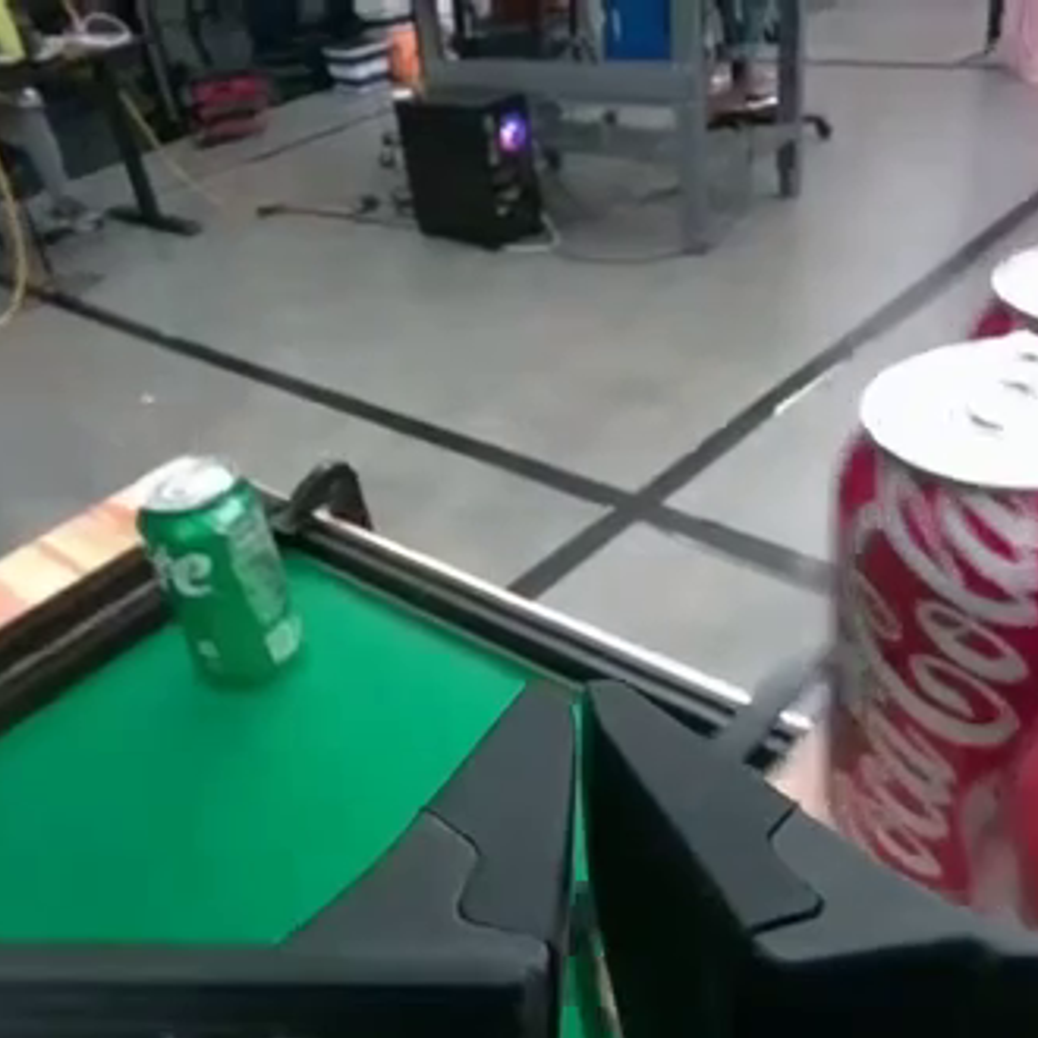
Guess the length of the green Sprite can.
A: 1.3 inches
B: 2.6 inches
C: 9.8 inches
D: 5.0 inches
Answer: D
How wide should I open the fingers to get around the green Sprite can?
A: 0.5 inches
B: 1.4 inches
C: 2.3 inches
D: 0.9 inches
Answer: C
